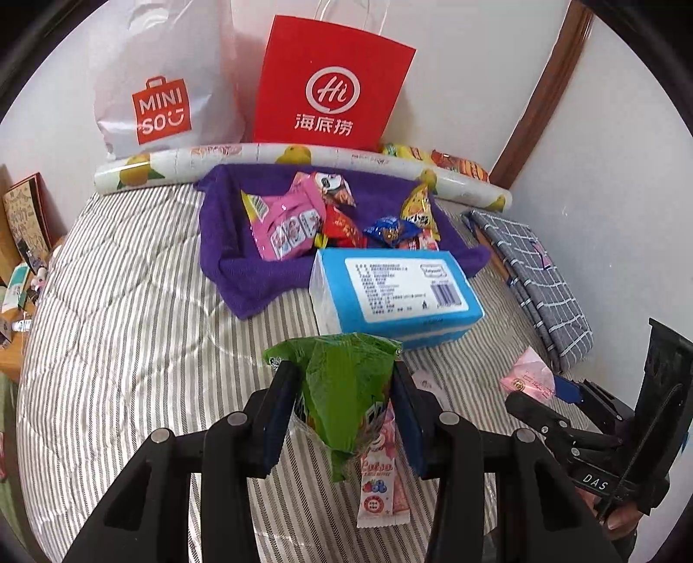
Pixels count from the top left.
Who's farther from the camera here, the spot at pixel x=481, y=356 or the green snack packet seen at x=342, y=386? The spot at pixel x=481, y=356.
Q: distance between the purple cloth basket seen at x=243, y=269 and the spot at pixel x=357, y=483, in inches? 7.9 inches.
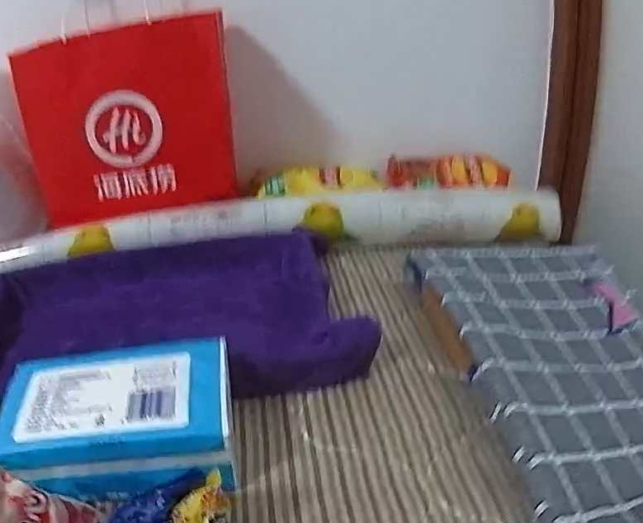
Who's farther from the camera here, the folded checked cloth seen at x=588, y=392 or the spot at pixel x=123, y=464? The folded checked cloth seen at x=588, y=392.
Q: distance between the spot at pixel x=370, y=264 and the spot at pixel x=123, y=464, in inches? 13.7 inches.
